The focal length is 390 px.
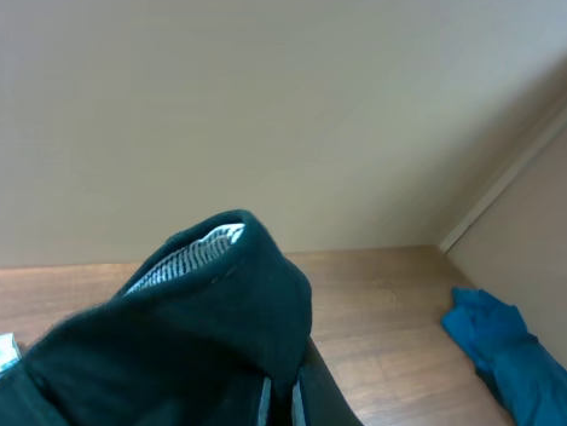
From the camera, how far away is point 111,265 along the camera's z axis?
71.8 centimetres

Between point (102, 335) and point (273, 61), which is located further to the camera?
point (273, 61)

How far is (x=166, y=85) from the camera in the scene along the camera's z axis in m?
0.533

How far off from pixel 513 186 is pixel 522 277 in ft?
0.771

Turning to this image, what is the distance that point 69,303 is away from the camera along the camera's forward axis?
24.86 inches

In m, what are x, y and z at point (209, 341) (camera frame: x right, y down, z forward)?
(-0.015, 0.026, 0.079)

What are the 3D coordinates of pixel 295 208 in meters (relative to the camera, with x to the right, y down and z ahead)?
(0.025, -0.009, 0.816)

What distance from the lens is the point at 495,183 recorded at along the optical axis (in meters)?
1.041

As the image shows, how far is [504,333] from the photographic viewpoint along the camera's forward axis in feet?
2.933

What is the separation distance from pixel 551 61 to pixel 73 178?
93.0 cm

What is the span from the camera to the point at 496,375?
787 mm

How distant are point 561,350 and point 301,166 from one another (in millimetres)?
757

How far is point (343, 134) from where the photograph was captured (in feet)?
2.377

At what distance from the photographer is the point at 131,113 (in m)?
0.542

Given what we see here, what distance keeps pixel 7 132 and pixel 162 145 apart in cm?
19.5

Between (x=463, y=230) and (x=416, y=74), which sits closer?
(x=416, y=74)

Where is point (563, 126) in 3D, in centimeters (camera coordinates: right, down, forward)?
(66.2, -20.5, 91.3)

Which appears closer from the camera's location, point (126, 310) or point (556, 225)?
point (126, 310)

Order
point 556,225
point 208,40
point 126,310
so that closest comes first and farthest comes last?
point 126,310 → point 208,40 → point 556,225

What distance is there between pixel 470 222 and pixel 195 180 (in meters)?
0.817

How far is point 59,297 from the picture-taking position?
633 millimetres

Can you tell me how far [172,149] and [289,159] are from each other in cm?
21.2

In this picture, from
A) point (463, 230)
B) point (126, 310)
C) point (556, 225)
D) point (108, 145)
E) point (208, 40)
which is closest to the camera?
point (126, 310)
